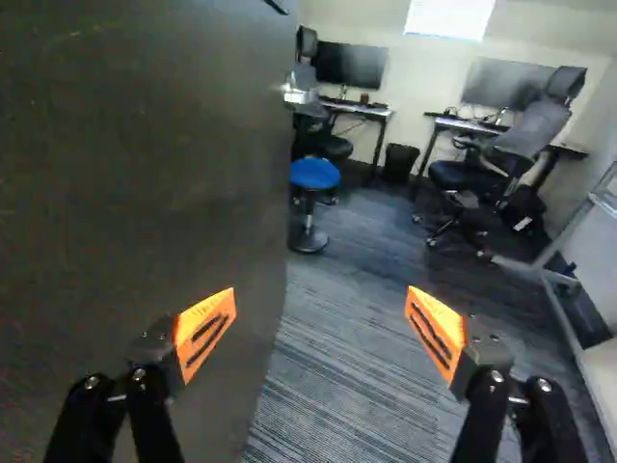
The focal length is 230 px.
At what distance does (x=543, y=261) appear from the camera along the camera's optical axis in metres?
1.51

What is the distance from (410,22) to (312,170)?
211.5 cm

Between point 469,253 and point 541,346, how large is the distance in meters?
0.76

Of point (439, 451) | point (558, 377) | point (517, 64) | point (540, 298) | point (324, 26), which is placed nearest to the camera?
point (439, 451)

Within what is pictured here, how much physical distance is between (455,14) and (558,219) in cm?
204.6

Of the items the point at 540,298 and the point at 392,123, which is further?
the point at 392,123

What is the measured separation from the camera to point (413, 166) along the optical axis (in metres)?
2.84

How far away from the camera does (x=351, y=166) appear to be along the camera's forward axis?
10.180 ft

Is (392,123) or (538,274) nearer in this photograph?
(538,274)

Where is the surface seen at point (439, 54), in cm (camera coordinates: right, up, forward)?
(119.3, 182.9, 220.6)

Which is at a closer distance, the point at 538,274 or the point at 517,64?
the point at 538,274

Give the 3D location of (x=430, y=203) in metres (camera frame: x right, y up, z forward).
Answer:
(1.209, 0.411, 2.445)

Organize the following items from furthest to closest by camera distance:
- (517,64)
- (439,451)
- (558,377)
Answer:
(517,64)
(558,377)
(439,451)

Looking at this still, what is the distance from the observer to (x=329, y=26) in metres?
2.44

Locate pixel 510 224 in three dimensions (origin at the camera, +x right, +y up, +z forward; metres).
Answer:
(1.874, 0.168, 2.202)

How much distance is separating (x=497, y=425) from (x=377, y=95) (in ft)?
10.28

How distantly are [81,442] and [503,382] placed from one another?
0.559 feet

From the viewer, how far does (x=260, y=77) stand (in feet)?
1.38

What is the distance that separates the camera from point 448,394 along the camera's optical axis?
3.143 ft

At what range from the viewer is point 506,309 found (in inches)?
53.55

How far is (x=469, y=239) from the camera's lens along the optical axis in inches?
74.13

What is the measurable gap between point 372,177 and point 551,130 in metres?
1.66

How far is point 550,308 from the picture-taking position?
1.40 metres
